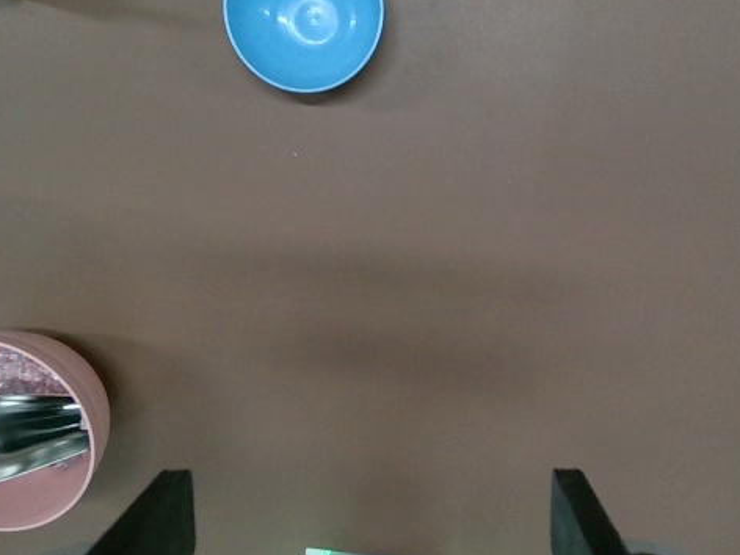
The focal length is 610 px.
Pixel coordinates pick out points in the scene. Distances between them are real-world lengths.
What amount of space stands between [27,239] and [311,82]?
1.102ft

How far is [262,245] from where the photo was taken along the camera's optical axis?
2.009 feet

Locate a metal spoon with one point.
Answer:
(0, 436)

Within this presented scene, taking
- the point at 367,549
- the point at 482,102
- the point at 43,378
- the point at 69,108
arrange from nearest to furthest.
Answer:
1. the point at 482,102
2. the point at 69,108
3. the point at 43,378
4. the point at 367,549

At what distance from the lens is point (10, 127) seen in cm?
60.4

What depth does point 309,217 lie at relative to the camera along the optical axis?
600mm

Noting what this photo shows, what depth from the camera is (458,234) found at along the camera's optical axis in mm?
591

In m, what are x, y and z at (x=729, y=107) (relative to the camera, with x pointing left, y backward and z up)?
(-0.336, -0.536, 0.159)

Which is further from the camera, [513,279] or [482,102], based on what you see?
[513,279]

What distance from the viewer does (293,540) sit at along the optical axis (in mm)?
701

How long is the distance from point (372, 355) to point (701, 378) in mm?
342

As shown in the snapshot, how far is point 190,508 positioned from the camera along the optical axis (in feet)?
0.513

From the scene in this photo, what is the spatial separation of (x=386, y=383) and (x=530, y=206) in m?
0.235

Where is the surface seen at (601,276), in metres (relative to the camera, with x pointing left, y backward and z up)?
(-0.230, -0.589, 0.001)

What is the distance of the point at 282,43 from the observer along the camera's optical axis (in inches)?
21.48

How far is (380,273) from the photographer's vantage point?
23.98 inches

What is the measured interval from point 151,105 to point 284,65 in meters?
0.141

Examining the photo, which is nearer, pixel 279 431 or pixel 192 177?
pixel 192 177
